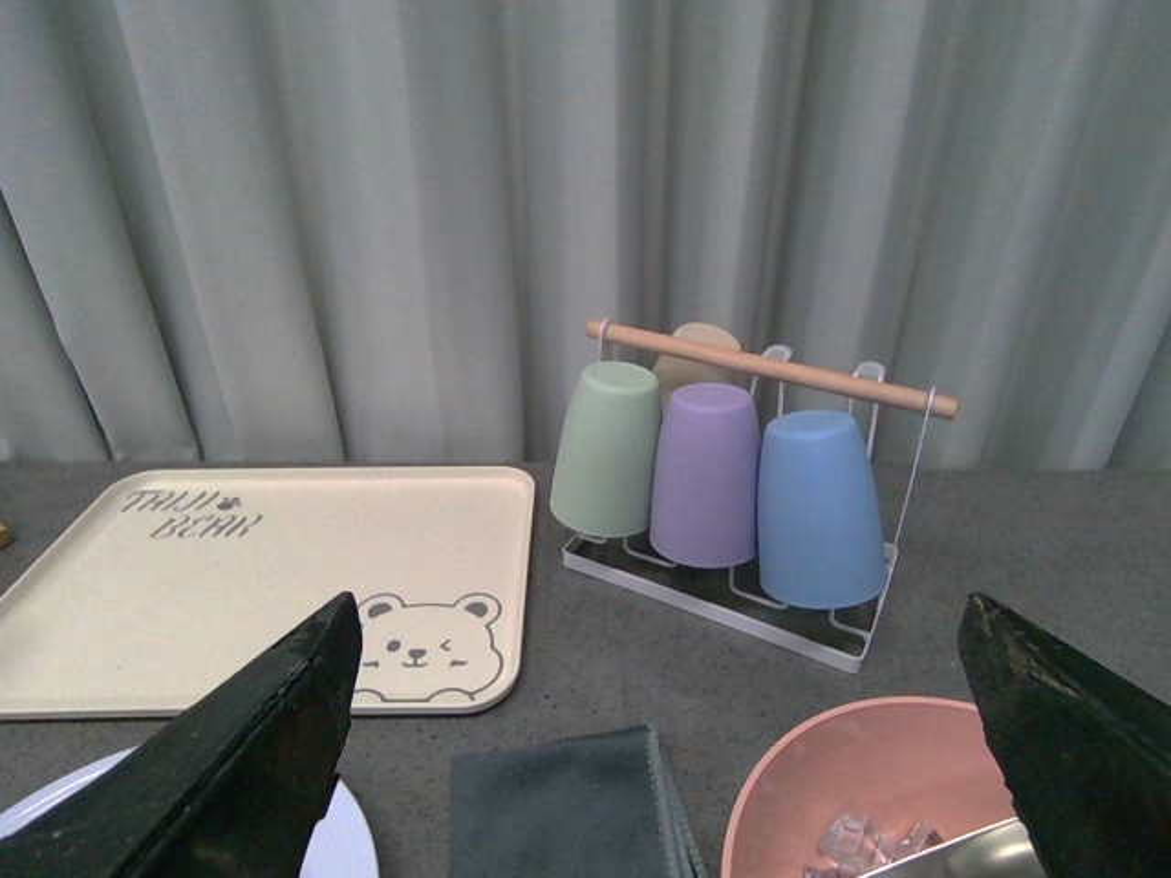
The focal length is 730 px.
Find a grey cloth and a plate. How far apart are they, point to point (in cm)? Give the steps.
Grey cloth: at (558, 805), depth ≈ 38.0 cm
Plate: at (350, 840), depth ≈ 34.6 cm
Gap across the image ≈ 9.9 cm
Depth gap = 38.0 − 34.6 = 3.4 cm
Distance = √(gap across the image² + depth gap²) = √(9.9² + 3.4²) = 10.5 cm
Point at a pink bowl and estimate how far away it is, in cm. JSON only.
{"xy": [862, 796], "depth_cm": 34.2}
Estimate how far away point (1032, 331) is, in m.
0.66
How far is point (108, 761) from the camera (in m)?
0.41
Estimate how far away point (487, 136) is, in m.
0.57
